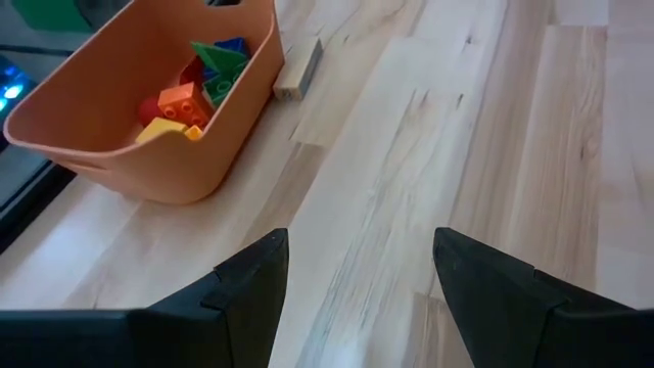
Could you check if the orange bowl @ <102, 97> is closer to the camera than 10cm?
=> No
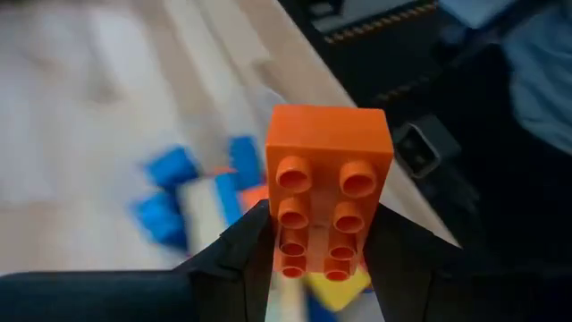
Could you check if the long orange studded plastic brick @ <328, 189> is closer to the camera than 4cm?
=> No
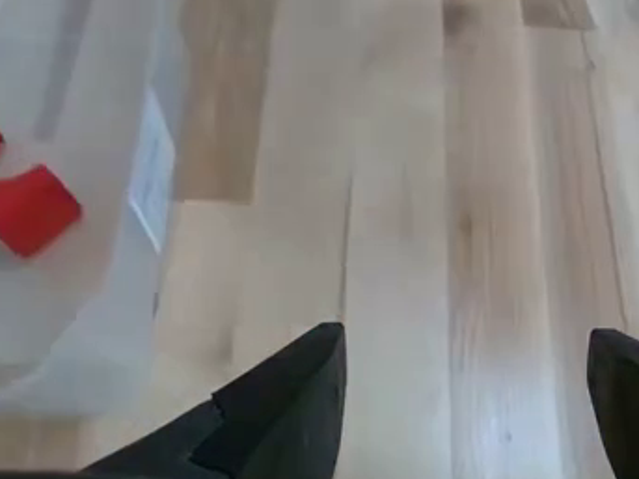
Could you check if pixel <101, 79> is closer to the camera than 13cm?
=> No
